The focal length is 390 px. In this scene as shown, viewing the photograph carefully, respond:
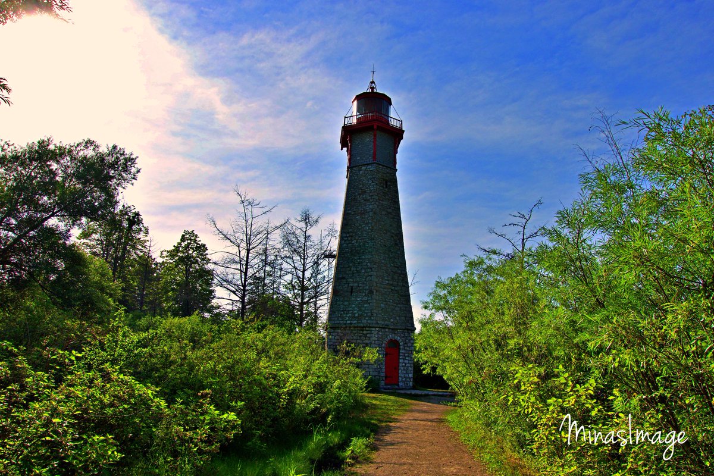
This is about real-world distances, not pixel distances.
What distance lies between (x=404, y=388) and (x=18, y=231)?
17543 mm

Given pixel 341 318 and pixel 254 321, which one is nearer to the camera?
pixel 254 321

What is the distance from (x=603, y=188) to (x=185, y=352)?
719cm

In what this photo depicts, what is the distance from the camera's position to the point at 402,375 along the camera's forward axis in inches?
781

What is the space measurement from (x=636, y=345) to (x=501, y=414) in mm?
3990

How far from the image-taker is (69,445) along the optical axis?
3396 millimetres

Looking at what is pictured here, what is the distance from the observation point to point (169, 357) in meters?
6.88

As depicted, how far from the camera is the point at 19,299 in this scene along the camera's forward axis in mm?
12602

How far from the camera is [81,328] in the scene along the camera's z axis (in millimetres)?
7293

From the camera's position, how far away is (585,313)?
3.74 meters

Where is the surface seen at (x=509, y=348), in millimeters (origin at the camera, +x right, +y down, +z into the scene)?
(2752, 2009, 7008)

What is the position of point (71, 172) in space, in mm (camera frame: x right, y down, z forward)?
(-11261, -2595, 15281)

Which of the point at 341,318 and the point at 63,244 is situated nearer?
the point at 63,244

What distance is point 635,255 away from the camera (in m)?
3.10

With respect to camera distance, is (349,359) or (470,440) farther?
(349,359)

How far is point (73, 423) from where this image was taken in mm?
3854

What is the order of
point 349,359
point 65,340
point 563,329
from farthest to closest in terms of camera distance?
point 349,359 → point 65,340 → point 563,329

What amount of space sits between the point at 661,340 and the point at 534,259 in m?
2.09

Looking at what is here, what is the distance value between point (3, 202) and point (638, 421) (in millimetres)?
17511

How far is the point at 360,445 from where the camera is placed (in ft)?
23.3

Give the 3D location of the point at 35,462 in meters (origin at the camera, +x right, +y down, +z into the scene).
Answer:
(-2.66, 1.86, 3.21)

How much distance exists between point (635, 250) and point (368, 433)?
708 cm

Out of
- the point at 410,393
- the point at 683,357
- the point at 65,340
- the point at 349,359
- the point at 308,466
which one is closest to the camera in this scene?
the point at 683,357
